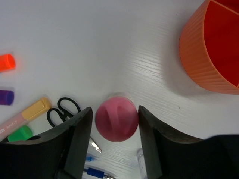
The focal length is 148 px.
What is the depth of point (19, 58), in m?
0.259
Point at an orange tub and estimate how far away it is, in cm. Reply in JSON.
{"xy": [213, 49], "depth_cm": 21.4}
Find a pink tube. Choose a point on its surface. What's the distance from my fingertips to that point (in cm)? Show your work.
Where the fingertips would meet: pixel (115, 109), depth ~ 14.9 cm
Pink tube: pixel (116, 119), depth ~ 13.2 cm
Forward = object depth - fingertip depth = 13.2 - 14.9 = -1.7 cm
Right of the fingertips ~ 0.2 cm
Down from the fingertips ~ 0.7 cm
Total distance = sqrt(forward**2 + right**2 + down**2) = sqrt((-1.7)**2 + 0.2**2 + 0.7**2) = 1.8 cm
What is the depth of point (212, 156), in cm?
3.8
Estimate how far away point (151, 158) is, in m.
0.097
